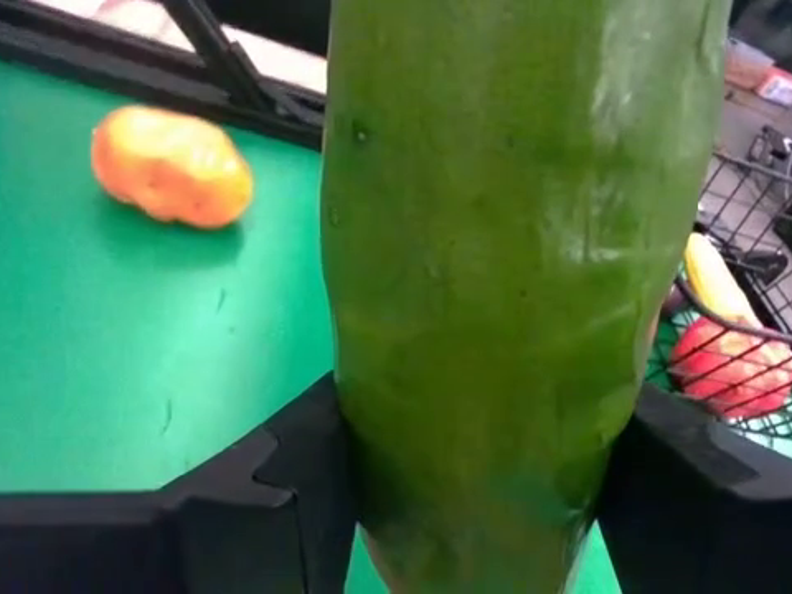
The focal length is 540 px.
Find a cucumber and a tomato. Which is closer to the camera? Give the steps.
Cucumber: at (523, 109), depth ≈ 5.6 cm
Tomato: at (736, 368), depth ≈ 37.1 cm
Comparison: 5.6 < 37.1
Answer: cucumber
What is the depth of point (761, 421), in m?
0.422
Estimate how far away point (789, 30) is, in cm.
415.9
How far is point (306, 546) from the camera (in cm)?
6.4
